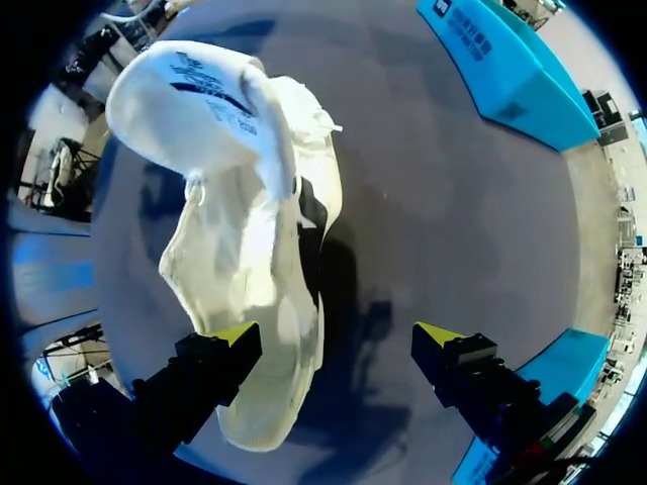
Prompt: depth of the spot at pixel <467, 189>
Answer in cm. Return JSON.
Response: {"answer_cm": 21.0}

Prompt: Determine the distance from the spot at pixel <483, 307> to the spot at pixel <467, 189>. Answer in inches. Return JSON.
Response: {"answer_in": 5.7}

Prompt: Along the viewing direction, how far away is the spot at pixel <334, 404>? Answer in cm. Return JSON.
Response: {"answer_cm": 19.6}

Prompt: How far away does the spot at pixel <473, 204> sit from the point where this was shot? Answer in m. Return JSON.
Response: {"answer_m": 0.211}

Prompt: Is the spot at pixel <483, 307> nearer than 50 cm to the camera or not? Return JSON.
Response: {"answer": true}

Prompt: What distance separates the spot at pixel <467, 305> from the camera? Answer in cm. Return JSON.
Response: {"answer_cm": 20.8}

